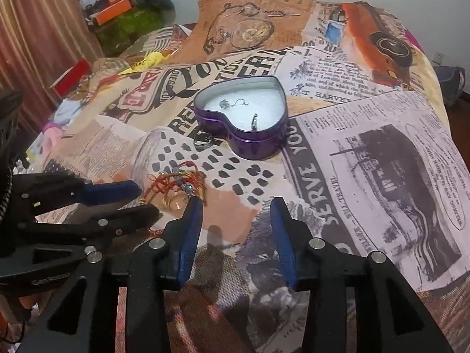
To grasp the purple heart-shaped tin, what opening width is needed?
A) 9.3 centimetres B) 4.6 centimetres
A)
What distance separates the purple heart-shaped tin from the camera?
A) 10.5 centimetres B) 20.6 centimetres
B)
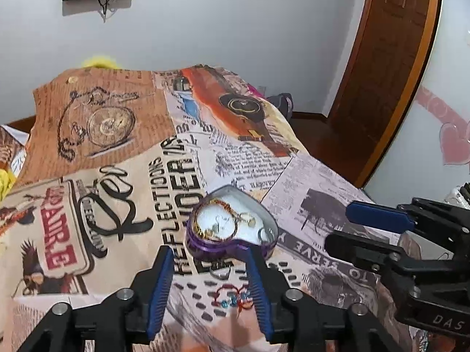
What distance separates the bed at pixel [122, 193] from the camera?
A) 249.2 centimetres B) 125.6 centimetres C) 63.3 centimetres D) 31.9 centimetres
D)
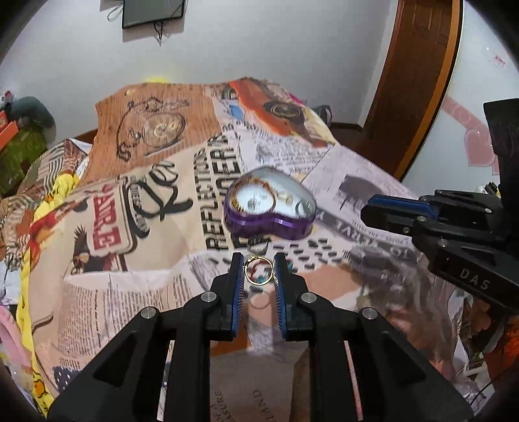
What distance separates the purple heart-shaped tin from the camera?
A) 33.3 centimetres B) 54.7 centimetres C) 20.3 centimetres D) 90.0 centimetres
C)
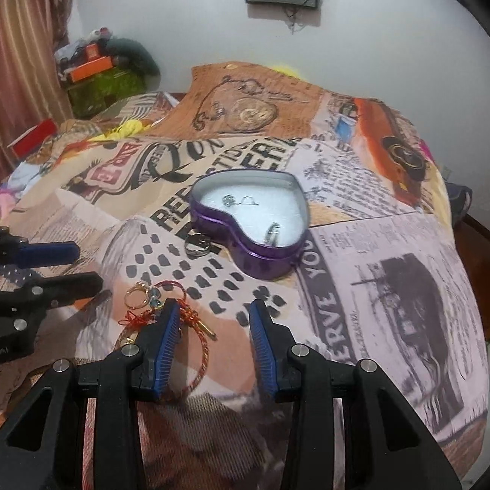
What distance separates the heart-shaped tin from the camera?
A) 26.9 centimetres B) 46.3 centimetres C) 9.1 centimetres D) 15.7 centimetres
D)
